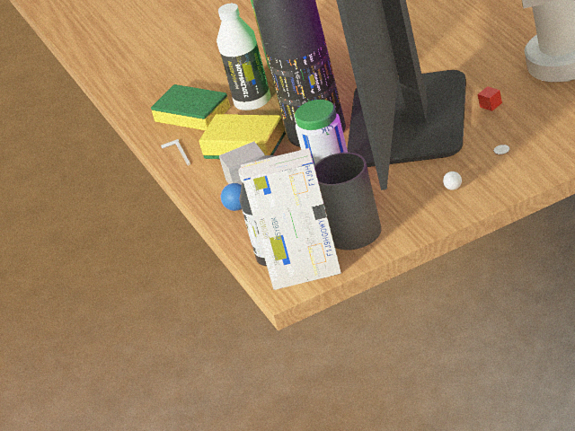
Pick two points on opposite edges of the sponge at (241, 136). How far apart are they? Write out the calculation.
Physical size ≈ 12.1 cm
Edges: (201, 136), (283, 136)
Size in the image = 283 - 201 = 82 px
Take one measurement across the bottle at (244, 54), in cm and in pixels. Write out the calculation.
Physical size ≈ 5.8 cm
Edges: (222, 61), (259, 51)
Size in the image = √((259 - 222)² + (61 - 51)²) = 38 px
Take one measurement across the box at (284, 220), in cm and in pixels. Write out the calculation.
Physical size ≈ 9.3 cm
Edges: (257, 227), (325, 210)
Size in the image = √((325 - 257)² + (227 - 210)²) = 70 px
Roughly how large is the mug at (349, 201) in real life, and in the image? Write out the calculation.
Physical size ≈ 13.1 cm
Edges: (337, 154), (361, 247)
Size in the image = √((361 - 337)² + (247 - 154)²) = 96 px
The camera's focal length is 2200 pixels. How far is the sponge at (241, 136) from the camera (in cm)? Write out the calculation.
Depth = focal length × physical size / size in the image = 2200 × 12.1 / 82 = 324.6 cm
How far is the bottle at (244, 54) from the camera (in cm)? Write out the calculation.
Depth = focal length × physical size / size in the image = 2200 × 5.8 / 38 = 335.8 cm
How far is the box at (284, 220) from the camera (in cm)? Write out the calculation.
Depth = focal length × physical size / size in the image = 2200 × 9.3 / 70 = 292.3 cm
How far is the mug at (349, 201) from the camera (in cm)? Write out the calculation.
Depth = focal length × physical size / size in the image = 2200 × 13.1 / 96 = 300.2 cm
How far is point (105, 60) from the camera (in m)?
3.574
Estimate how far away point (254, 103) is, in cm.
335.1
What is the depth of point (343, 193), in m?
2.955
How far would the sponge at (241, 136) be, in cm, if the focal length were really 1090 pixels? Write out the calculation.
Depth = focal length × physical size / size in the image = 1090 × 12.1 / 82 = 160.8 cm
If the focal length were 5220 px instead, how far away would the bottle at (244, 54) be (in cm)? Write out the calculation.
Depth = focal length × physical size / size in the image = 5220 × 5.8 / 38 = 796.7 cm
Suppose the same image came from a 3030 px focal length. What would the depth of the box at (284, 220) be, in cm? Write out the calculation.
Depth = focal length × physical size / size in the image = 3030 × 9.3 / 70 = 402.6 cm
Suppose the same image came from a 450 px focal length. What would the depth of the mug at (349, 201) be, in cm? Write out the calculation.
Depth = focal length × physical size / size in the image = 450 × 13.1 / 96 = 61.4 cm
